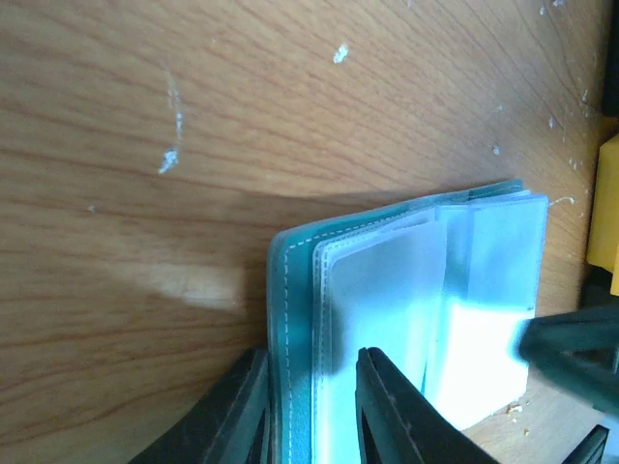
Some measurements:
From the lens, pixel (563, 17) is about 193mm away.
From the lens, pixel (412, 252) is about 115mm away.
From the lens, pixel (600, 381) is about 123mm away.
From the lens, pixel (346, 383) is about 105mm away.
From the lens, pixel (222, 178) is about 82mm away.
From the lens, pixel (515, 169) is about 186mm away.
